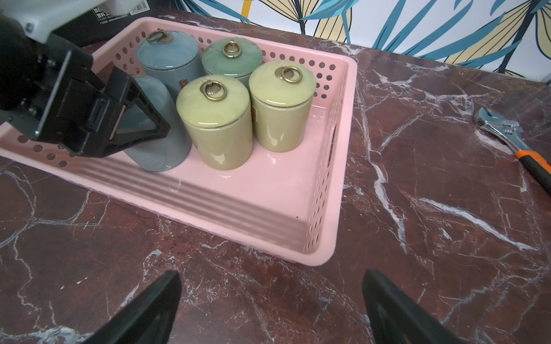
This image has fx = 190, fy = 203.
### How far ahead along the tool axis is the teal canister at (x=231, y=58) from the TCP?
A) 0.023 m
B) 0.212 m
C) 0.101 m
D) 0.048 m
B) 0.212 m

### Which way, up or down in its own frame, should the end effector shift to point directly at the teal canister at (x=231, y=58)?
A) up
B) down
A) up

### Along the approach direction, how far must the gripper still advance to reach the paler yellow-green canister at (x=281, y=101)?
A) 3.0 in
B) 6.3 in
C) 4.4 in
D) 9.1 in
B) 6.3 in

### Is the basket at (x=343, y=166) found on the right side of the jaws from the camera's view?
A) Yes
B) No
A) Yes

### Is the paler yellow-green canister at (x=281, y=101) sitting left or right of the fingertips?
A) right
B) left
A) right

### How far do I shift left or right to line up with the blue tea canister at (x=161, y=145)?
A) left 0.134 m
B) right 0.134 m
A) left 0.134 m

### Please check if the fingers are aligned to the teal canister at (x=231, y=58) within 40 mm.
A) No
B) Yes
A) No

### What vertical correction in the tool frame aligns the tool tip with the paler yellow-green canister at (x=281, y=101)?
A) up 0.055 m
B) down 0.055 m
A) up 0.055 m

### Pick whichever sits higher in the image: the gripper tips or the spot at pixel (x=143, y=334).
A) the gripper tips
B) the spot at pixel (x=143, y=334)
A) the gripper tips

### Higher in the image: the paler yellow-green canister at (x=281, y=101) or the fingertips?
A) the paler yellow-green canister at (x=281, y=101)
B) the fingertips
A) the paler yellow-green canister at (x=281, y=101)

